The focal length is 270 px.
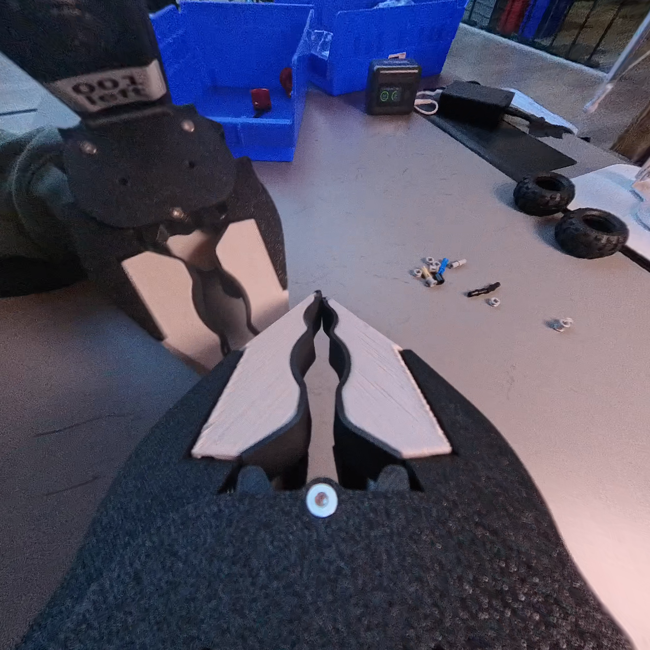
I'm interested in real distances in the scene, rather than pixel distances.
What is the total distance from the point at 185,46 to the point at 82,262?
20.60 inches

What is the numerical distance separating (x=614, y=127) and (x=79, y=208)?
10.740 feet

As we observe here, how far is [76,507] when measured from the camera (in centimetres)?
15.3

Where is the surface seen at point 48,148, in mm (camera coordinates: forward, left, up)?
(199, 201, 129)

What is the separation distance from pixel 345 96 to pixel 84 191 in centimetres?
53.0

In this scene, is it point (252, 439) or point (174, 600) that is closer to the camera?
point (174, 600)

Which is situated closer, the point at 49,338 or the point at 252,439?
the point at 252,439

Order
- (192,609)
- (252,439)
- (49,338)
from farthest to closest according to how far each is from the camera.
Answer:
(49,338), (252,439), (192,609)

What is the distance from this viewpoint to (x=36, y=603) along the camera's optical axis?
132mm

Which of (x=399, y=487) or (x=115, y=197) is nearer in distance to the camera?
(x=399, y=487)

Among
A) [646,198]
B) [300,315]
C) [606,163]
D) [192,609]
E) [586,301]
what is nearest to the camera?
[192,609]

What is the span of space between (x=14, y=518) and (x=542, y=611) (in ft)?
0.784

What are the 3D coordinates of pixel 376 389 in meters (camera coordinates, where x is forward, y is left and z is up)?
(0.081, -0.015, -0.019)

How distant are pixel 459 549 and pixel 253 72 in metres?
0.675

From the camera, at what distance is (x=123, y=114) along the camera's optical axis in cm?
12.3

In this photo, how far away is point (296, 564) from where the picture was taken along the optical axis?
4.4cm

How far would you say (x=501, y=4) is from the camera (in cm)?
340.4

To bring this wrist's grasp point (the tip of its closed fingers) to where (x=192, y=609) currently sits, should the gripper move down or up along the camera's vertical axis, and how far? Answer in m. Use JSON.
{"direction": "down", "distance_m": 0.056}

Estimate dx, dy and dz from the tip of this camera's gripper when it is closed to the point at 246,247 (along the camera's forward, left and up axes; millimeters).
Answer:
(-12, 41, 25)

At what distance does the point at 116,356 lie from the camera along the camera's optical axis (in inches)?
8.04

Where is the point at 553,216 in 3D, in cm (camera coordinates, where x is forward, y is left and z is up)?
(30.5, -25.5, 12.2)

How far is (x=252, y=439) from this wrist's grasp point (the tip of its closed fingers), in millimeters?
97

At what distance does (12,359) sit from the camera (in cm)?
20.2

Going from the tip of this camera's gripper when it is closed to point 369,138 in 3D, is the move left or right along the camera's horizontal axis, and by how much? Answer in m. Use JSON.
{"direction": "right", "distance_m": 0.065}

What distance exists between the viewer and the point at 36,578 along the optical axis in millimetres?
136

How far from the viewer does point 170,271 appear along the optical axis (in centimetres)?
13.1

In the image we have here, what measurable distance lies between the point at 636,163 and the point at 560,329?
2.546 m
